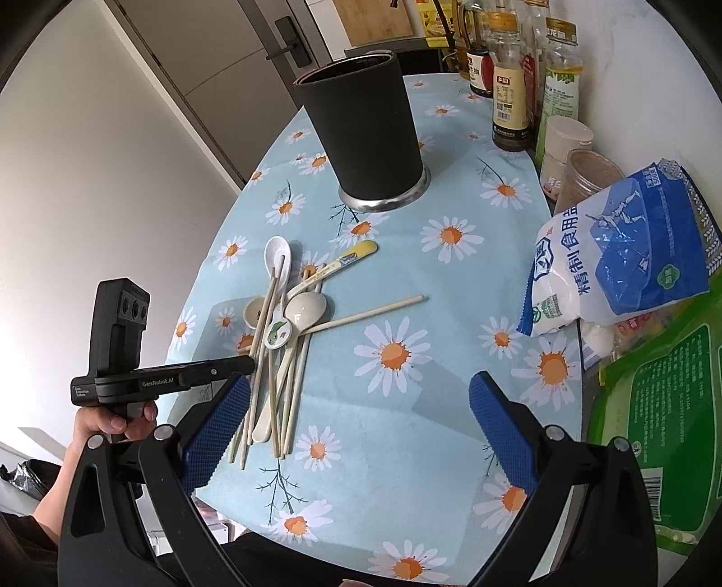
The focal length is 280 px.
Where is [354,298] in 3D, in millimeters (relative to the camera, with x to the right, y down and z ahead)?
(-3, -1, 266)

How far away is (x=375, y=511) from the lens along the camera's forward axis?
0.555 feet

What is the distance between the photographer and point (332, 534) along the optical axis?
0.166m

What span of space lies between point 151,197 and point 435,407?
1.577m

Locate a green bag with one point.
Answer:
(659,429)

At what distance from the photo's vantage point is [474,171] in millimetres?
300

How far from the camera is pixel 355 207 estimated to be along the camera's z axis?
1.060 feet

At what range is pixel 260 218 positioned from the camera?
38.2cm

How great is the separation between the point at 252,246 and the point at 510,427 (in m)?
0.361

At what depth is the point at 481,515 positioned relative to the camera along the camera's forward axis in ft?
0.472

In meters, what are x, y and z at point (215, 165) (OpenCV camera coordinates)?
(-0.919, -0.867, 1.471)

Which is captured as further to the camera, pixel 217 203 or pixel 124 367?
pixel 217 203

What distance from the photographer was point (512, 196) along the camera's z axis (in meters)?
0.265

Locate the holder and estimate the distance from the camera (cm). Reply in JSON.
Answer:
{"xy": [366, 136], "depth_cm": 23.4}

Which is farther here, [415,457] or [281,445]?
[281,445]

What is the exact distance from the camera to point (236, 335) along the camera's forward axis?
0.291 metres

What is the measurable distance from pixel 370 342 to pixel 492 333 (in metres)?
0.106

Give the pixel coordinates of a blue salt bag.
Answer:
(623, 253)

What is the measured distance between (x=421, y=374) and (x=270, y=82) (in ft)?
4.696

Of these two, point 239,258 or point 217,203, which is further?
point 217,203
